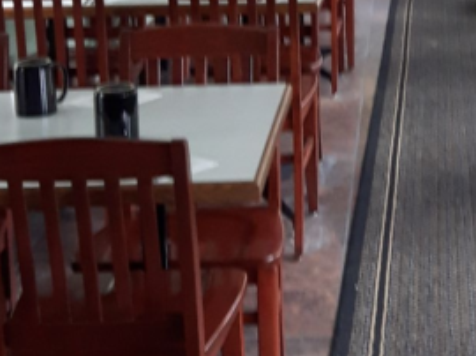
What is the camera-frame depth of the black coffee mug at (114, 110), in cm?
317.8
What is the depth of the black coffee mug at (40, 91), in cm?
340.0
